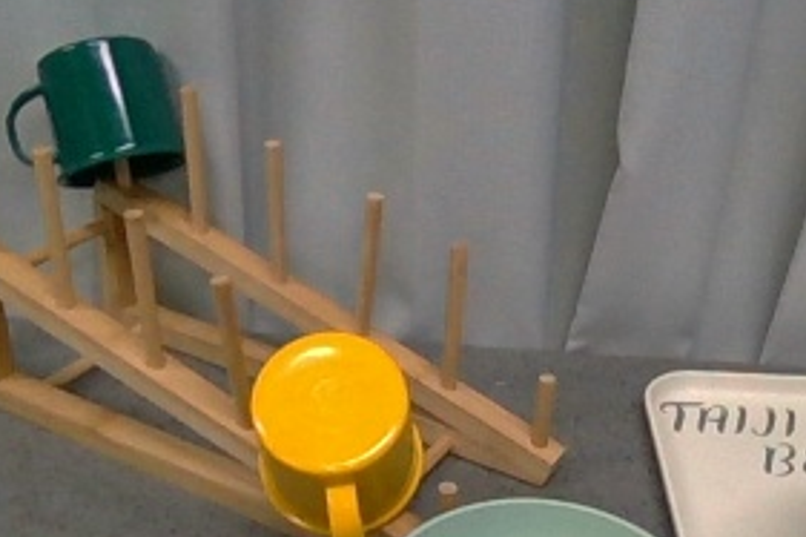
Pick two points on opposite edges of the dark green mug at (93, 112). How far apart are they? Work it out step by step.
Actual size ≈ 10.4 cm
Endpoints: (5, 125), (176, 100)
Size in pixels = √((176 - 5)² + (125 - 100)²) = 173 px
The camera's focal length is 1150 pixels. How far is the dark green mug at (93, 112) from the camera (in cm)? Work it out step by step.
Distance = focal length · actual size / size in pixels = 1150 · 10.4 / 173 = 69.1 cm
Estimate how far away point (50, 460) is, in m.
0.62
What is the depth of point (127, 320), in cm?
69.7
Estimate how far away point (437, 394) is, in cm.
62.3
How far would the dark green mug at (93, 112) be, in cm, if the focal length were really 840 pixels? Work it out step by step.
Distance = focal length · actual size / size in pixels = 840 · 10.4 / 173 = 50.5 cm
